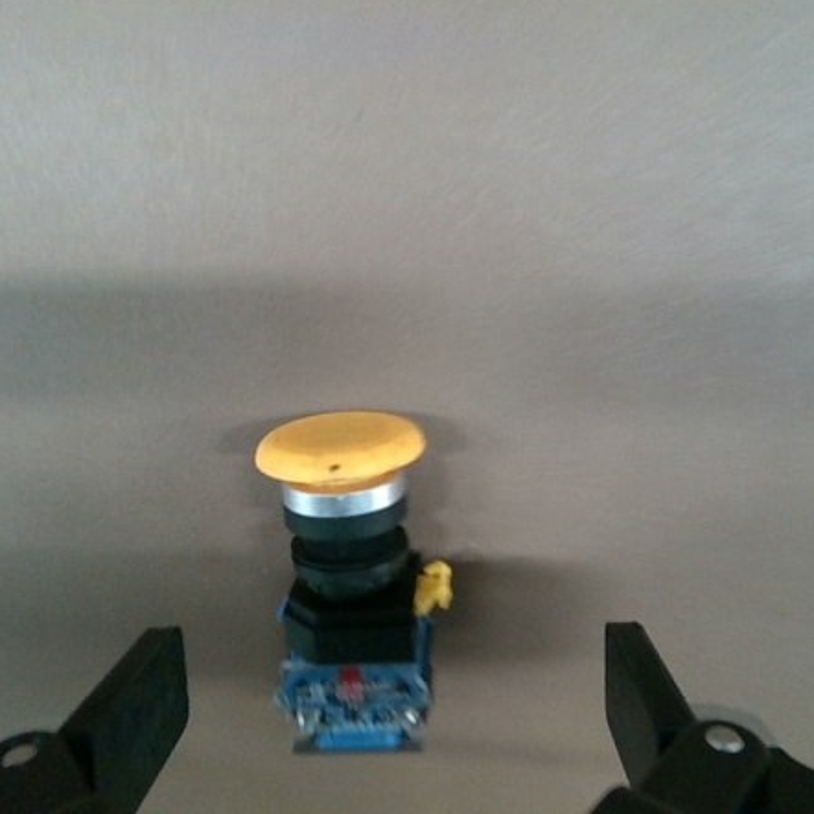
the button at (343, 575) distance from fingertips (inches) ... 0.7
